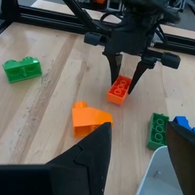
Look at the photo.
Please report the distance between the fingertips and the orange sloped brick at x=87, y=119. Write numbers in words.
One hundred eighty-one millimetres
